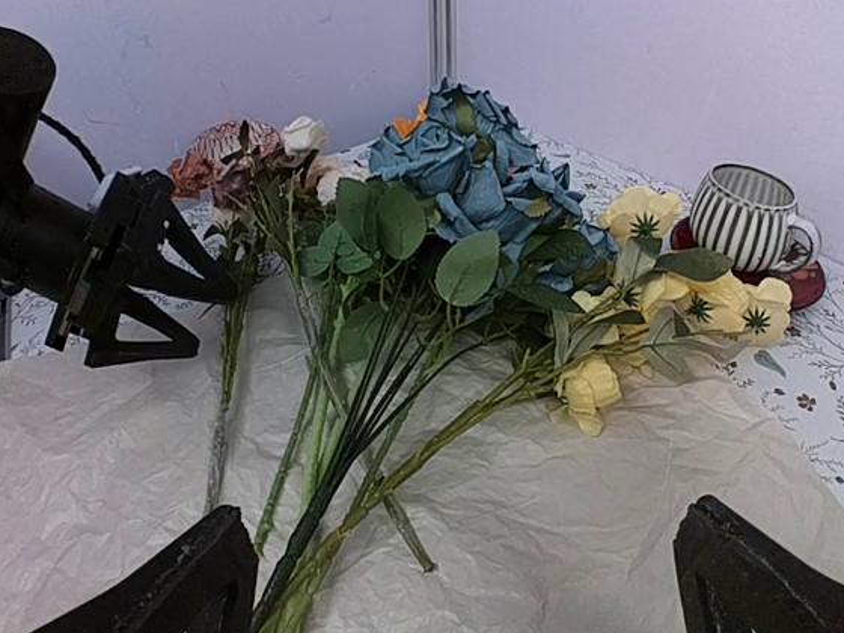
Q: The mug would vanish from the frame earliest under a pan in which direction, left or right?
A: left
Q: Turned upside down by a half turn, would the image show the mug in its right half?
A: no
